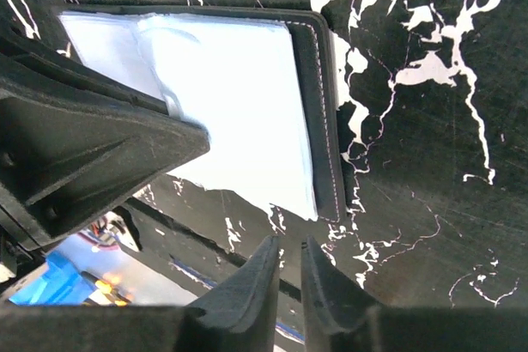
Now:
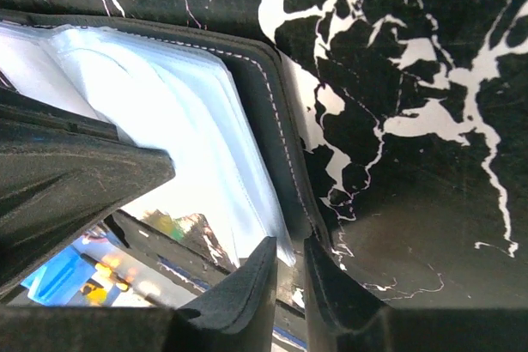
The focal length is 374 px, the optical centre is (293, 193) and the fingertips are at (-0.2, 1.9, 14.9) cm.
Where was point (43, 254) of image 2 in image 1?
[104, 206]
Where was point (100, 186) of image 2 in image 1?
[151, 153]
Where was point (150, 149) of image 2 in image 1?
[192, 124]
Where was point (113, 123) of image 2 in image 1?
[167, 97]
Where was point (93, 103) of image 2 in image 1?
[158, 74]
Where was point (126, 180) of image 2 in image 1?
[172, 149]
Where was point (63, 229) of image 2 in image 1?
[119, 188]
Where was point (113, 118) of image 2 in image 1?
[173, 93]
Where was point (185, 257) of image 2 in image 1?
[198, 254]
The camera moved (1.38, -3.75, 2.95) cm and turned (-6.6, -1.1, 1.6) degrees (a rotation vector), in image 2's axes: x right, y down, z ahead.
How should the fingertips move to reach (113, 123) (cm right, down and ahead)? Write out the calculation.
In image 1: (167, 97)
Lens distortion: small
With the camera's turn undone = (167, 97) rotated by (6.6, 1.1, -1.6) degrees = (167, 54)
Shift in y = 54 - 123 = -69 px
Pixels from centre = 54 - 193 = -139 px
Depth = (focal length · move down - pixels from centre · move ahead) / shift = (374 · (-3.75) - (-139) · 2.95) / (-69) = (-1402.5 - (-410.05)) / (-69) = -992.45 / (-69) = 14.4 cm
Right of the camera = (x - centre x) · depth / focal length = (113 - 293) · 14.4 / 374 = -6.9 cm
Down from the camera = (y - centre y) · depth / focal length = (123 - 193) · 14.4 / 374 = -2.7 cm
Offset = (right, down, depth) - fingertips = (-6.9, -2.7, 14.4) - (-0.2, 1.9, 14.9) = (-6.7, -4.6, -0.5) cm
Between the fingers? no
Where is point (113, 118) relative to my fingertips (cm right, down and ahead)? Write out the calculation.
In image 1: (173, 93)
Lens distortion: small
With the camera's turn undone = (173, 93) rotated by (6.6, 1.1, -1.6) degrees = (173, 49)
Shift in y = 49 - 118 = -69 px
Pixels from centre = 49 - 193 = -144 px
Depth = (focal length · move down - pixels from centre · move ahead) / shift = (374 · (-3.75) - (-144) · 2.95) / (-69) = (-1402.5 - (-424.8)) / (-69) = -977.7 / (-69) = 14.2 cm
Right of the camera = (x - centre x) · depth / focal length = (113 - 293) · 14.2 / 374 = -6.8 cm
Down from the camera = (y - centre y) · depth / focal length = (118 - 193) · 14.2 / 374 = -2.8 cm
Offset = (right, down, depth) - fingertips = (-6.8, -2.8, 14.2) - (-0.2, 1.9, 14.9) = (-6.6, -4.7, -0.7) cm
Between the fingers? no
